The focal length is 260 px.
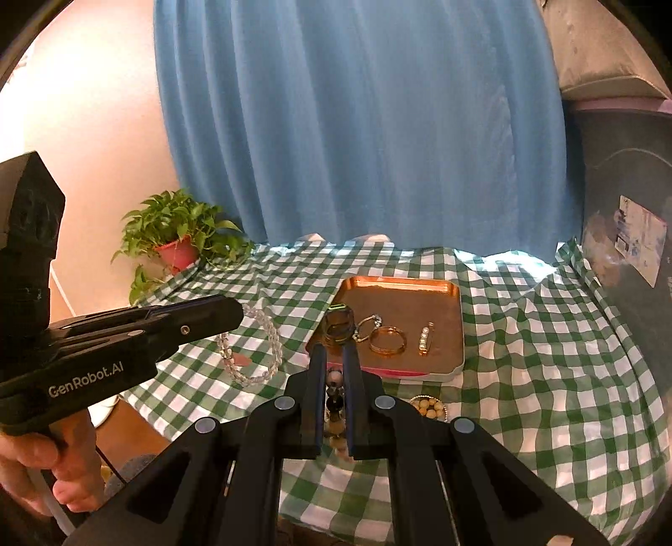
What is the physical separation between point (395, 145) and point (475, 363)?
0.47m

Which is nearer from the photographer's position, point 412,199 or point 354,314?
point 354,314

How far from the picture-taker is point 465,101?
0.39 m

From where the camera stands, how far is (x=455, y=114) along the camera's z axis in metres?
0.42

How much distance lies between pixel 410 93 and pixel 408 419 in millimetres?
602

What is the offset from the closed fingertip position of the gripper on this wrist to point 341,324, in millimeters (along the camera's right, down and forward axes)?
(10, 30, 311)

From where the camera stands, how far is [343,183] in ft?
2.16

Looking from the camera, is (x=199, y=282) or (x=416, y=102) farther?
(x=199, y=282)

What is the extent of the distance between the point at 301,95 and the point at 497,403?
772mm

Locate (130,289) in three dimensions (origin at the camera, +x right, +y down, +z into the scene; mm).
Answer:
(-735, 16, 712)

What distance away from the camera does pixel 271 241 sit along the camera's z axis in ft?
2.62

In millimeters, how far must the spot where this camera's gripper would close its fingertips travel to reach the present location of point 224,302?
70

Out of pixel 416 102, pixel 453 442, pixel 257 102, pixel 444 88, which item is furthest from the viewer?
pixel 257 102

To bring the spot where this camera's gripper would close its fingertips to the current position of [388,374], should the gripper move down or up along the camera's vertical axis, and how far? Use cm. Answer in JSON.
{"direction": "down", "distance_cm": 9.1}

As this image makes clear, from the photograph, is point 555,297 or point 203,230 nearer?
point 555,297

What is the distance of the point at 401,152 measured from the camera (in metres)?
0.52

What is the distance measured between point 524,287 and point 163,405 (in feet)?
2.46

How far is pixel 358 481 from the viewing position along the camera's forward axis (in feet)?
0.74

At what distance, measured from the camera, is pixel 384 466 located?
0.24m

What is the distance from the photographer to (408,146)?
1.660ft

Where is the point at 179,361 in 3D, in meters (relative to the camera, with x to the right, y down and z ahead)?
(-0.315, 0.154, 0.436)

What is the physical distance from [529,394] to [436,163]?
1.615ft

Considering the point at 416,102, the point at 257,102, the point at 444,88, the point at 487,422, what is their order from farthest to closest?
the point at 257,102
the point at 416,102
the point at 444,88
the point at 487,422

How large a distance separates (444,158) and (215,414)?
2.162 feet

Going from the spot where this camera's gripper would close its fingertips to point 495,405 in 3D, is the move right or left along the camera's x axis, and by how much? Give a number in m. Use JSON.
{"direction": "right", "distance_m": 0.208}

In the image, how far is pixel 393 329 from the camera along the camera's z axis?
0.43m

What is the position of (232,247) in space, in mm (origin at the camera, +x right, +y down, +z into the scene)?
(-336, -123, 790)
